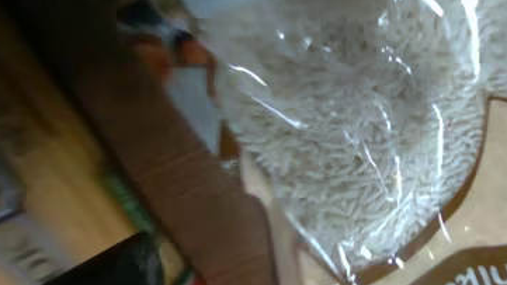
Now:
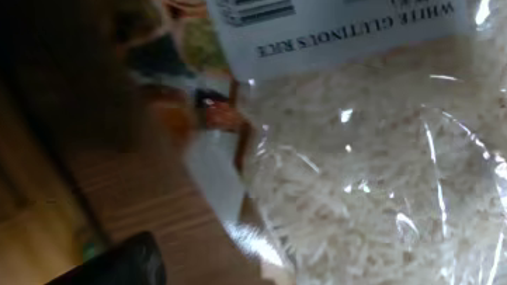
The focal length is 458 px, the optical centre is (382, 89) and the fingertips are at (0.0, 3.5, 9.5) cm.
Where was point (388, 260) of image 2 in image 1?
[342, 164]
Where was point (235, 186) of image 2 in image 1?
[210, 111]
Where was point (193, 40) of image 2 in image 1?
out of view
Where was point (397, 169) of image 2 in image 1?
[334, 82]
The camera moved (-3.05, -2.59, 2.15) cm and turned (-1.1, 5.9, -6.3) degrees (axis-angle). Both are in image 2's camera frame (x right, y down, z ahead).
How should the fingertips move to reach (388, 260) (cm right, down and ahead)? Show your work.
In image 1: (342, 164)
Lens distortion: small
Without the rotation = (342, 164) rotated by (1.1, -5.9, 6.3) degrees = (286, 149)
Shift in y = 149 - 260 = -111 px
Pixels from centre = 149 - 89 = 60 px
Depth = (focal length * move down - pixels from centre * move ahead) / shift = (458 * (-2.59) - 60 * 2.15) / (-111) = (-1186.22 - 129) / (-111) = -1315.22 / (-111) = 11.8 cm
Right of the camera = (x - centre x) * depth / focal length = (388 - 382) * 11.8 / 458 = 0.2 cm
Down from the camera = (y - centre y) * depth / focal length = (260 - 89) * 11.8 / 458 = 4.4 cm
From the fingertips = (right, down, depth) - fingertips = (0.2, 4.4, 11.8) - (0.0, 3.5, 9.5) = (0.2, 0.9, 2.3) cm
Would the fingertips close on that exact spot? no
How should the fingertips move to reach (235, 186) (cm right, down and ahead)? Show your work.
In image 1: (210, 111)
Lens distortion: small
Without the rotation = (210, 111) rotated by (1.1, -5.9, 6.3) degrees = (153, 80)
Shift in y = 80 - 186 = -106 px
Pixels from centre = 80 - 89 = -9 px
Depth = (focal length * move down - pixels from centre * move ahead) / shift = (458 * (-2.59) - (-9) * 2.15) / (-106) = (-1186.22 - (-19.35)) / (-106) = -1166.87 / (-106) = 11.0 cm
Right of the camera = (x - centre x) * depth / focal length = (235 - 382) * 11.0 / 458 = -3.5 cm
Down from the camera = (y - centre y) * depth / focal length = (186 - 89) * 11.0 / 458 = 2.3 cm
From the fingertips = (right, down, depth) - fingertips = (-3.5, 2.3, 11.0) - (0.0, 3.5, 9.5) = (-3.5, -1.2, 1.5) cm
Would the fingertips close on that exact spot? no
